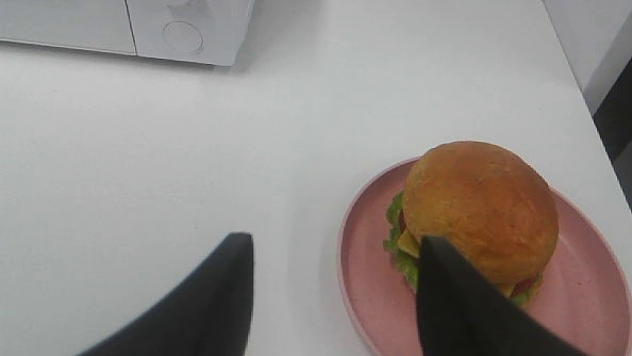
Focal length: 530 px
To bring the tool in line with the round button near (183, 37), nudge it left.
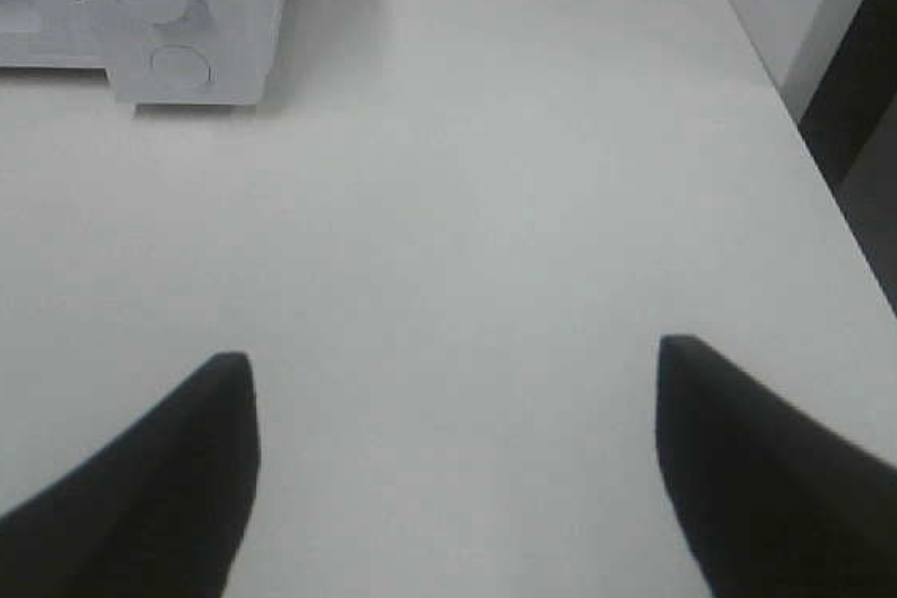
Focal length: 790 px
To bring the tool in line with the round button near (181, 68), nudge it left.
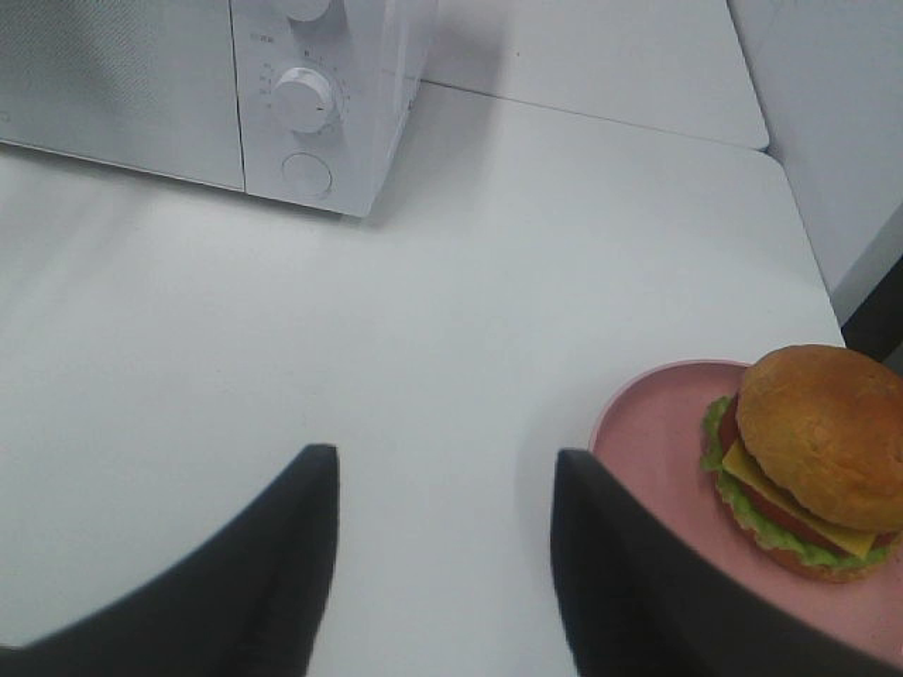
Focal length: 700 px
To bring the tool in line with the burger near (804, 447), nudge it right.
